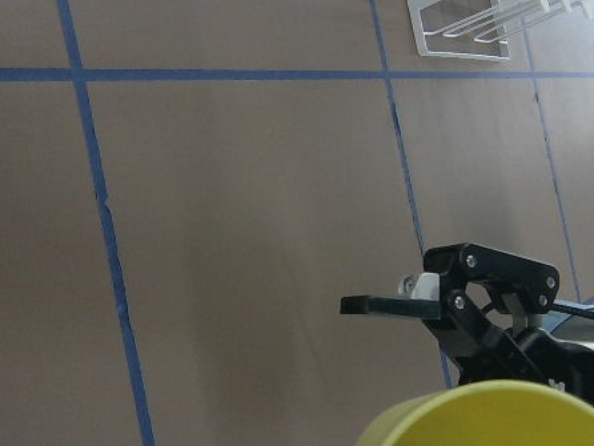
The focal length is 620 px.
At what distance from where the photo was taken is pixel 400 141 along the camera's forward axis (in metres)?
0.757

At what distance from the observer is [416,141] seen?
77.8 cm

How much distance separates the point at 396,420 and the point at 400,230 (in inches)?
21.54

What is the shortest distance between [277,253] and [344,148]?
156 millimetres

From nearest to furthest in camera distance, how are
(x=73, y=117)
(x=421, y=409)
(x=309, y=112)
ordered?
(x=421, y=409) → (x=73, y=117) → (x=309, y=112)

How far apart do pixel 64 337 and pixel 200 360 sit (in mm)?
119

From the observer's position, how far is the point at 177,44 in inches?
21.66

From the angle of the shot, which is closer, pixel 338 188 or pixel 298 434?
pixel 298 434

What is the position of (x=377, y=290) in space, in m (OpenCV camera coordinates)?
(0.090, 0.076, 0.696)

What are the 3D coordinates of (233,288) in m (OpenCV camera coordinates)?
(-0.057, 0.059, 0.562)

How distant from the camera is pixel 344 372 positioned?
0.645 metres

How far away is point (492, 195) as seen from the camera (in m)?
0.889

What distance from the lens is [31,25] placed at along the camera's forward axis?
0.463m

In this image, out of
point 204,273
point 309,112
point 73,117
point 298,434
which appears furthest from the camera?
point 309,112

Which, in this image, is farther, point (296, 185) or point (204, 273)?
point (296, 185)

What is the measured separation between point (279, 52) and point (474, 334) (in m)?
0.416

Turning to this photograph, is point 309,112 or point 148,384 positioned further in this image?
point 309,112

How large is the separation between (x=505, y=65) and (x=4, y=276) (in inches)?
31.71

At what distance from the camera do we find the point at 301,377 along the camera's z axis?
60.5 centimetres

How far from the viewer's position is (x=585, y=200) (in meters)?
1.109

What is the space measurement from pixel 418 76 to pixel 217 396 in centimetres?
48.5

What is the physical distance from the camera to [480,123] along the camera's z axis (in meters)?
0.890

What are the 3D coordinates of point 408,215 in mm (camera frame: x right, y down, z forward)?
(135, -10, 749)
